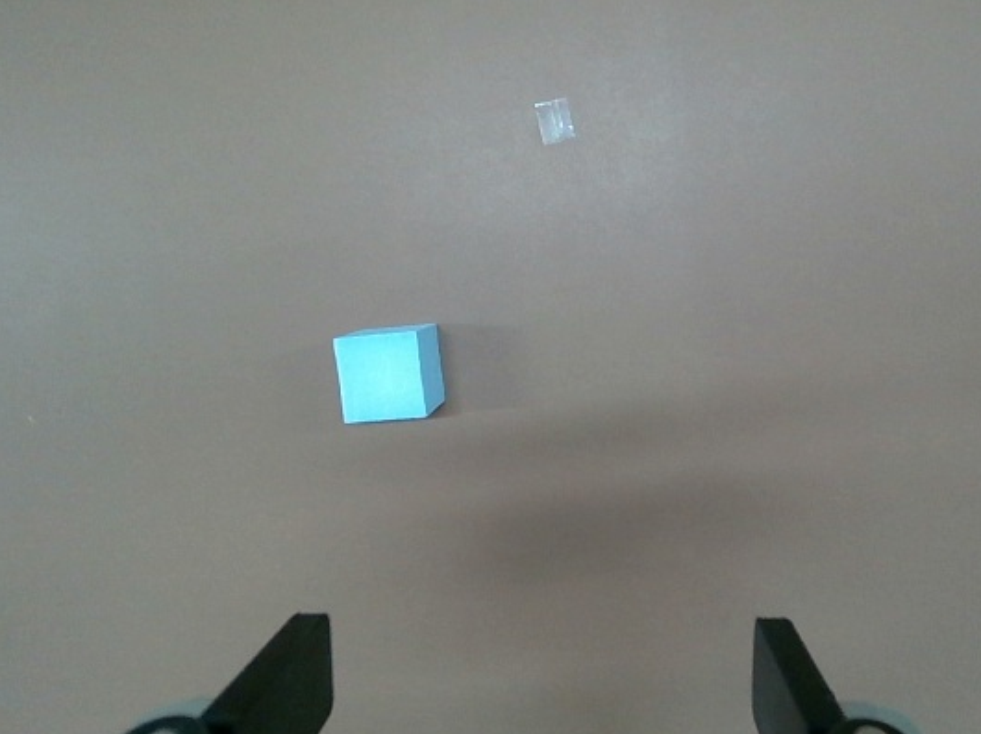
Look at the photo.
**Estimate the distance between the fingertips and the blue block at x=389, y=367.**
366 mm.

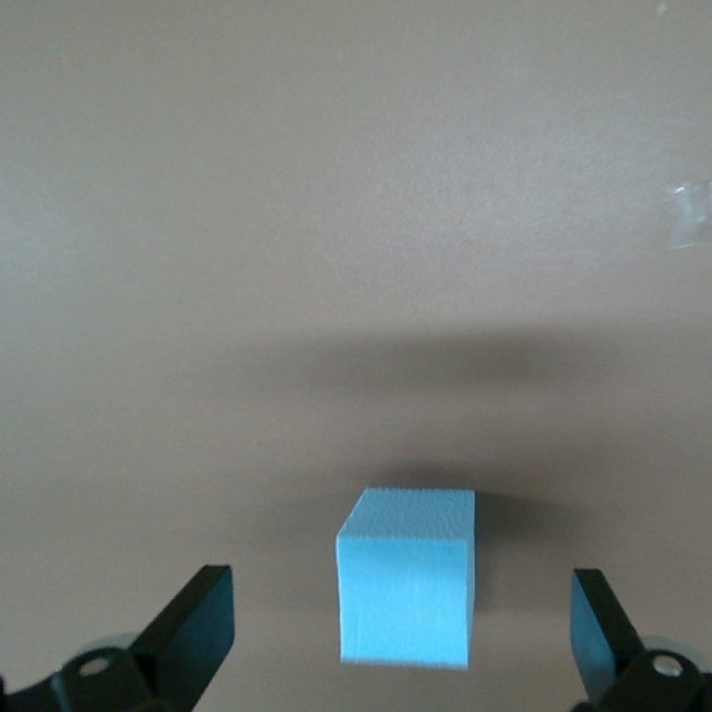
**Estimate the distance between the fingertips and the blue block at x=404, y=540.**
83 mm.

